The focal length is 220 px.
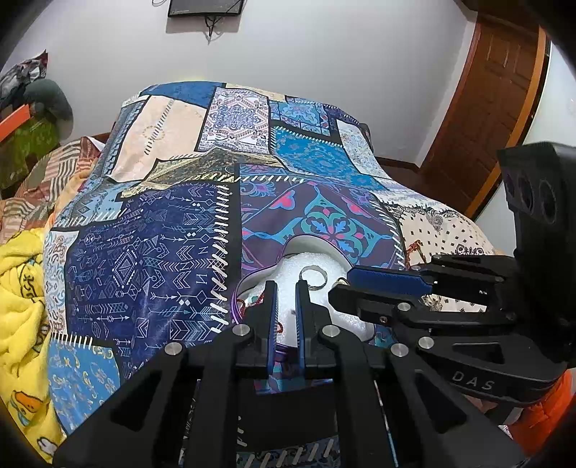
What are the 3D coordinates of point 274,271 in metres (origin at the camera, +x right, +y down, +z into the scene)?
(-0.011, 0.030, 0.166)

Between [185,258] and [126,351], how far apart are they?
9.7cm

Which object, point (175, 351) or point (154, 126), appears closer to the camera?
point (175, 351)

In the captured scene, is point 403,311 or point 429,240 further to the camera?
point 429,240

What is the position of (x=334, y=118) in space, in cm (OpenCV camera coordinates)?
(15.3, -38.2, 66.2)

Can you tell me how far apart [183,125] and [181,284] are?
44.1 centimetres

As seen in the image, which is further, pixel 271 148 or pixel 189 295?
pixel 271 148

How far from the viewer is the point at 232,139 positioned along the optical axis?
0.455 m

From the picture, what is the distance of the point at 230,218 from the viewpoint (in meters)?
0.208

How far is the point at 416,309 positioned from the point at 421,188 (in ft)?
7.163

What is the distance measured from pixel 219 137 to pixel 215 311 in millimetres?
432

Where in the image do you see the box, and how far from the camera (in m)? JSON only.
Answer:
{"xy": [313, 248], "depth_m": 0.183}

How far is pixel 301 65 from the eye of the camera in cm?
109.7

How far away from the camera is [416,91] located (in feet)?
4.481

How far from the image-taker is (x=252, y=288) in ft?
0.498

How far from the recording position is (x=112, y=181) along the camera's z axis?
28.3 cm

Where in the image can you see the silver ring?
[312,276]

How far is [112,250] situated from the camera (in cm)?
16.4

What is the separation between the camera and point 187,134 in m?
0.433

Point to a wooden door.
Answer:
[486, 108]
